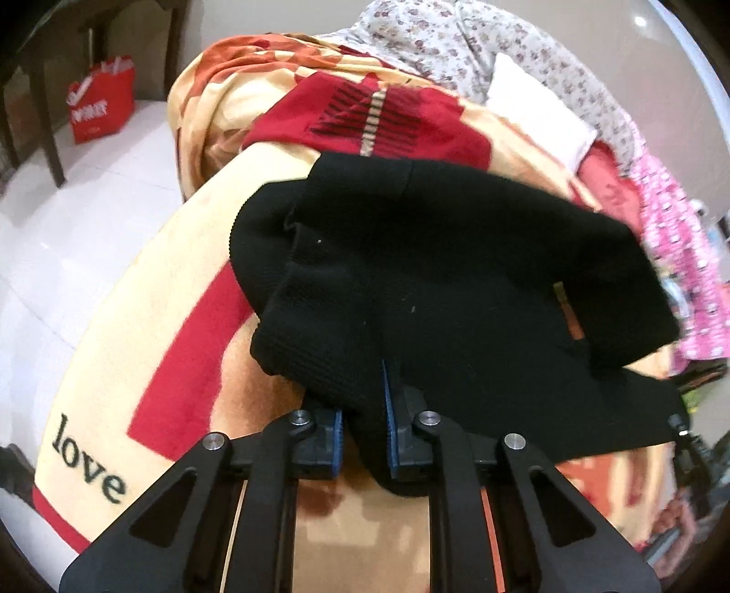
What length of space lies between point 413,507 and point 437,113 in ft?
1.09

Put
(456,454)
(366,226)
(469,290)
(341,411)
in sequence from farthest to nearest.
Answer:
(469,290), (366,226), (341,411), (456,454)

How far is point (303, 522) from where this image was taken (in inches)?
4.06

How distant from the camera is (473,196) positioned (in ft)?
0.49

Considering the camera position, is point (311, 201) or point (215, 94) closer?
point (311, 201)

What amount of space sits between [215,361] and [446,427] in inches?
4.44

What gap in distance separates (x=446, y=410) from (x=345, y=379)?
8.4cm

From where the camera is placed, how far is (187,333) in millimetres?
127

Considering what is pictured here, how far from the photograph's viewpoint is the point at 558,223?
163mm

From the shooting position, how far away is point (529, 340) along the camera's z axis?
18.5cm

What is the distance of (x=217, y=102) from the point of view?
0.25m

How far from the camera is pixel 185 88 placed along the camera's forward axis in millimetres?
240

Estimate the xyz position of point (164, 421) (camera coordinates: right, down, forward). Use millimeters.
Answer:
(-97, 60, 103)

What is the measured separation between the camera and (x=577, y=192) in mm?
391

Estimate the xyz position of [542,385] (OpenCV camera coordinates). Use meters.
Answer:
(0.136, 0.065, 0.172)

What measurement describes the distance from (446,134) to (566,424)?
0.29 metres

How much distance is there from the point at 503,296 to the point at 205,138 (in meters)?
0.38

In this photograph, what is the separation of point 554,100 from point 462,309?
889 millimetres

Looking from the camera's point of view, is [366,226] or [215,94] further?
[215,94]

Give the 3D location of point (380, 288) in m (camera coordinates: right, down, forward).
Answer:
(0.011, -0.006, 0.161)

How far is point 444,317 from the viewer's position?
0.556 ft

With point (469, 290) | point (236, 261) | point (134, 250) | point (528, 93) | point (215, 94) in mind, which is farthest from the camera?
point (134, 250)
